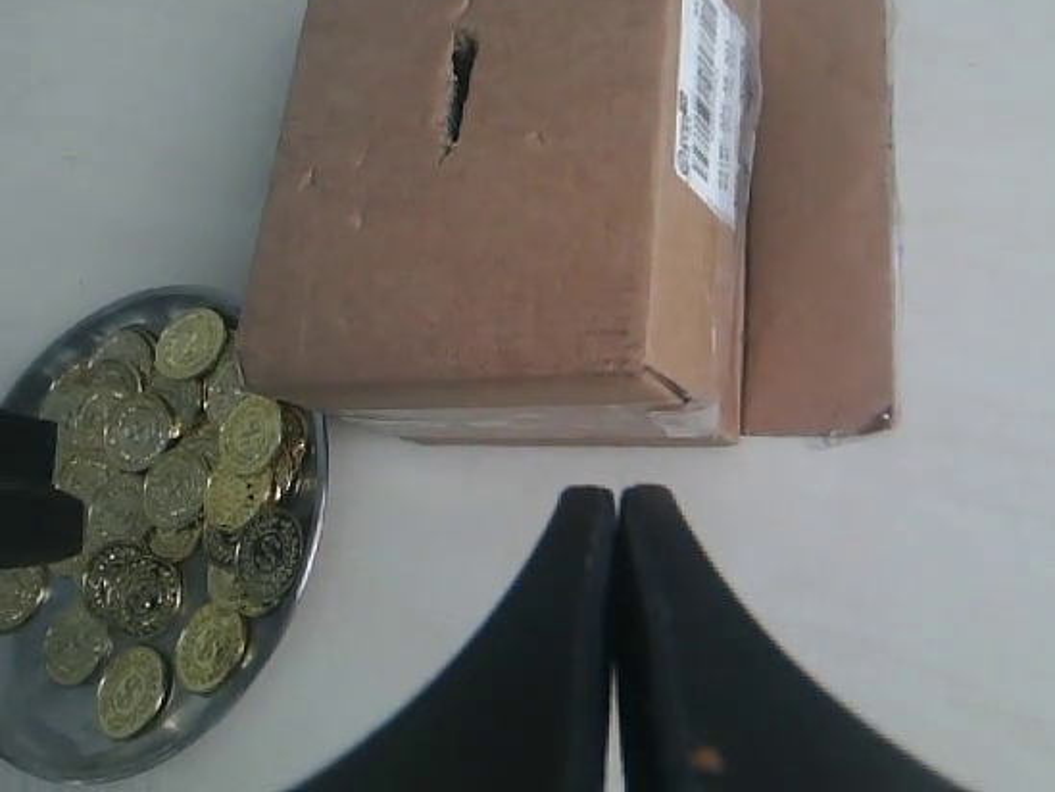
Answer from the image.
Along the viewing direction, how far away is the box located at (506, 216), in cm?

26.7 centimetres.

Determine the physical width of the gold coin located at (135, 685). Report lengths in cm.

3.5 centimetres.

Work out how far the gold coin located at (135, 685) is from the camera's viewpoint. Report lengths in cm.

37.6 centimetres.

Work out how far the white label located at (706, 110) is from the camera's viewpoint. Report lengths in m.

0.288 metres.

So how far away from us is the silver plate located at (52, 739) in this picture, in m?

0.379 metres.

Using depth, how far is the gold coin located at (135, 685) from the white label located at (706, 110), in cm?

31.4 centimetres.

